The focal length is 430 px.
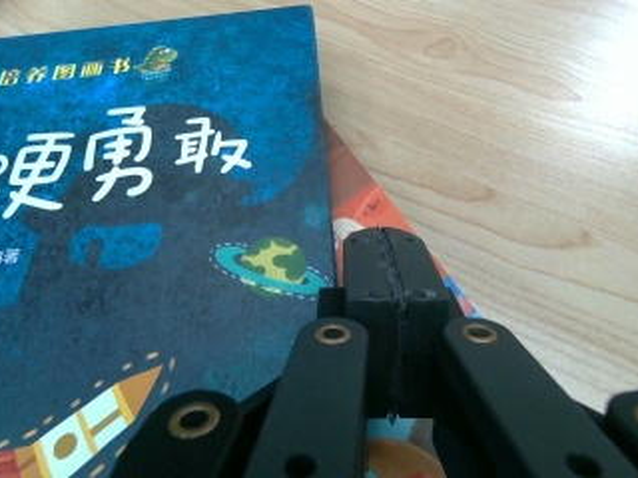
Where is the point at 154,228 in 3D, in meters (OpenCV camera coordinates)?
(-0.040, -0.003, 0.108)

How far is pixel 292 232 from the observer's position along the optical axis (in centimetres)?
10.2

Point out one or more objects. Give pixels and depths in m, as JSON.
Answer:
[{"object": "blue book", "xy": [102, 249], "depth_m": 0.106}, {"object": "orange book", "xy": [357, 194], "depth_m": 0.127}]

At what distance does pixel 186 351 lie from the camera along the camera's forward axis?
91mm

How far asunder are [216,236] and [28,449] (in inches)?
2.41

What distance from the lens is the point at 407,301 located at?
2.84 inches

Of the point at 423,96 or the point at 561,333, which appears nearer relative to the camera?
the point at 561,333

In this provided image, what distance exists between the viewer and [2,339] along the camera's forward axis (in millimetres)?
97

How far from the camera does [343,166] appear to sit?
0.433 ft

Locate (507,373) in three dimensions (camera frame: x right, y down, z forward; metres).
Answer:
(0.026, 0.019, 0.059)

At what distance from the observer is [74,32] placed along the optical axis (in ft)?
0.559

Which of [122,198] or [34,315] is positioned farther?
[122,198]

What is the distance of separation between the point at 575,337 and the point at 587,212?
0.044 meters

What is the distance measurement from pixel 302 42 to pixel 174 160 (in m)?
0.063

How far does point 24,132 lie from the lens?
0.491 feet

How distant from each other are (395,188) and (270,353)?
0.274ft

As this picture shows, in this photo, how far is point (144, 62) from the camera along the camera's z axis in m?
0.156
